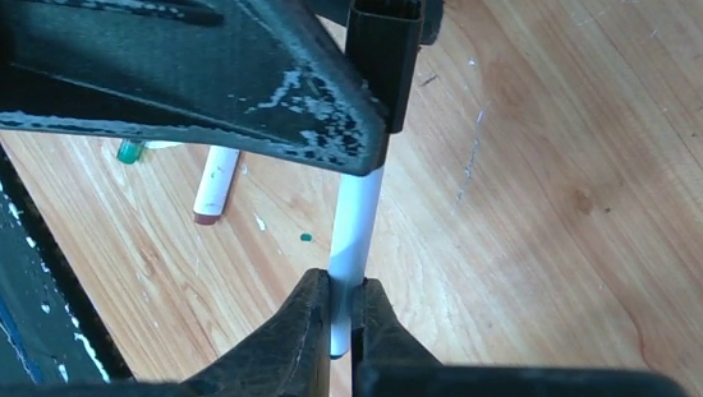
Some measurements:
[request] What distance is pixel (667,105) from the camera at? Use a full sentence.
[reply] Relative to the camera, pixel (667,105) sits at a depth of 17.4 cm.
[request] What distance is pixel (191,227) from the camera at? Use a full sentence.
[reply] Relative to the camera, pixel (191,227) sits at a depth of 27.9 cm.
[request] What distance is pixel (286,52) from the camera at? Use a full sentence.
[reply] Relative to the camera, pixel (286,52) sits at a depth of 8.9 cm.
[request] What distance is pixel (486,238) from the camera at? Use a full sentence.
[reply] Relative to the camera, pixel (486,238) sits at a depth of 20.8 cm.
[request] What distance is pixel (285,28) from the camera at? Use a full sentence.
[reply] Relative to the camera, pixel (285,28) sits at a depth of 8.6 cm.
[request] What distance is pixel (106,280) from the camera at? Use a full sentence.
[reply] Relative to the camera, pixel (106,280) sits at a depth of 31.7 cm.
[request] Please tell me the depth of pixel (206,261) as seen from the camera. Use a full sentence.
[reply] The camera depth at pixel (206,261) is 27.8 cm.
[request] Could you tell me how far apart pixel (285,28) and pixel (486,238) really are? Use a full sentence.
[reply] Going straight from pixel (285,28) to pixel (486,238) covers 14.3 cm.
